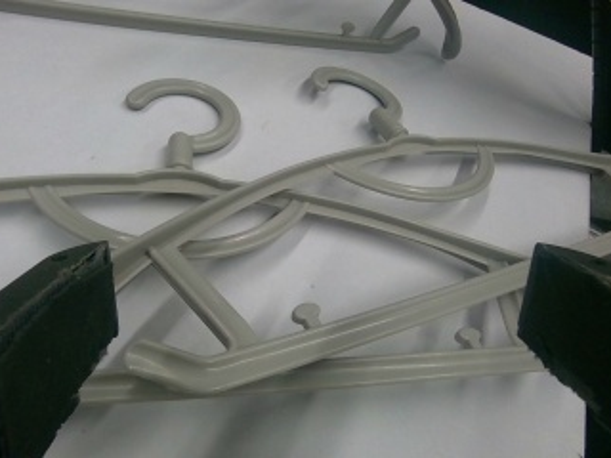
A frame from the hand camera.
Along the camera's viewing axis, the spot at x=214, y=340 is 0.164 m out.
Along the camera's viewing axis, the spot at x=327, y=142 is 0.255 m out.
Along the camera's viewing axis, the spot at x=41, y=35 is 0.250 m out.
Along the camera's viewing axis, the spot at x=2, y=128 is 0.200 m out.
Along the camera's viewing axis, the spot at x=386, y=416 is 0.164 m out.
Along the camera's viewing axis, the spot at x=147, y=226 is 0.186 m out.
